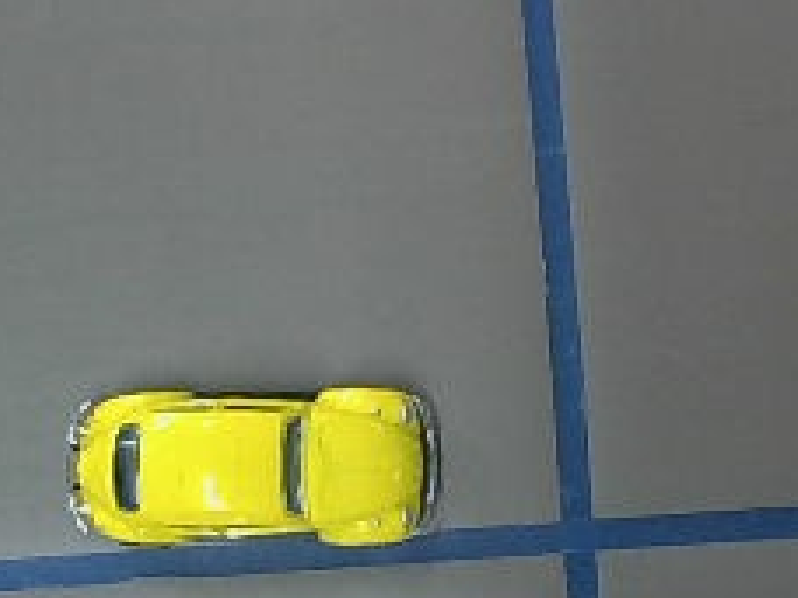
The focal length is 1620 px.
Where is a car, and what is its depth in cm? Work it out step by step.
Position in the image: (173, 466)
Opposite edges: (71, 465), (435, 465)
Span in pixels = 435 - 71 = 364 px
True span: about 11.0 cm
Depth = focal length * true span / span in pixels = 1620 * 11.0 / 364 = 49.0 cm
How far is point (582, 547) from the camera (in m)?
0.507
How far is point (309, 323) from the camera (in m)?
0.516
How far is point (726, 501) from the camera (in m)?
0.506
